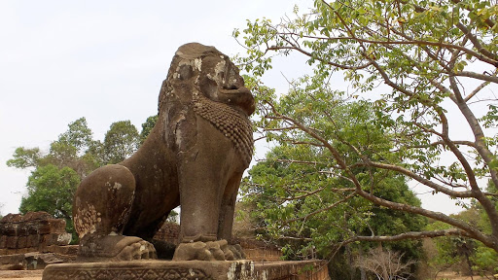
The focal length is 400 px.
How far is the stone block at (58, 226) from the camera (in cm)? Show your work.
Endpoints: (48, 224), (66, 224)
Physical span ≈ 35.0 cm
Span in the image = 66 - 48 = 18 px
Distance = focal length * physical span / span in the image = 400 * 35.0 / 18 = 777.8 cm
